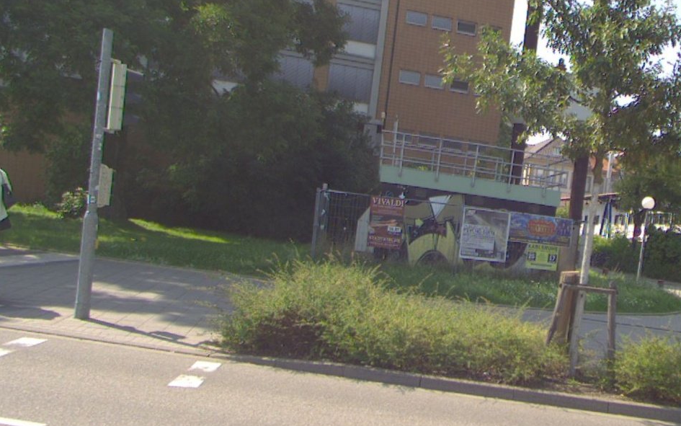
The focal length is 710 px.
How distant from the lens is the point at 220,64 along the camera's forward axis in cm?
1882

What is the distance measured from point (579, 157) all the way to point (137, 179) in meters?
23.4

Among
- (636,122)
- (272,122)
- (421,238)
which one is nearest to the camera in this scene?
(636,122)

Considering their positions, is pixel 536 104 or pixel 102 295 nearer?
pixel 536 104

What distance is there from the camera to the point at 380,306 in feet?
27.2

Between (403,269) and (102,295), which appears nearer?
(102,295)

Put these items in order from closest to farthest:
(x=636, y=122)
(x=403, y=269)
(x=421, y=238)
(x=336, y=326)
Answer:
(x=636, y=122) < (x=336, y=326) < (x=403, y=269) < (x=421, y=238)

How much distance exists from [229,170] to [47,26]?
335 inches

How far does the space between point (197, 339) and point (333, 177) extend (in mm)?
17515

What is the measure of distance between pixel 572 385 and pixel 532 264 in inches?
395

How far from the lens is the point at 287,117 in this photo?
19.5 metres

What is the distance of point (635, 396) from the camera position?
7.29 m

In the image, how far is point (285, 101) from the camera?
1999cm

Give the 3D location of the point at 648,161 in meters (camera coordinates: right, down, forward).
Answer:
(3.60, -0.61, 7.93)

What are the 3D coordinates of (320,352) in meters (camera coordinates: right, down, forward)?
(-0.21, 1.50, 8.08)

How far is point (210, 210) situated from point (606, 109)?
22583mm

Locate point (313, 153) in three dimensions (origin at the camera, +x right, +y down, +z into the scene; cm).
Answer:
(-88, -202, 2606)

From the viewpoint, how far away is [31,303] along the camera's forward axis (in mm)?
10512

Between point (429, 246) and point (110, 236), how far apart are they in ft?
27.0

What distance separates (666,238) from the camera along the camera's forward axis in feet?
131

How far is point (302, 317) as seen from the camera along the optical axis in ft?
26.8

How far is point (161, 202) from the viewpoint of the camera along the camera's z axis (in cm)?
2973

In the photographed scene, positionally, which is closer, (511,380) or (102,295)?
(511,380)
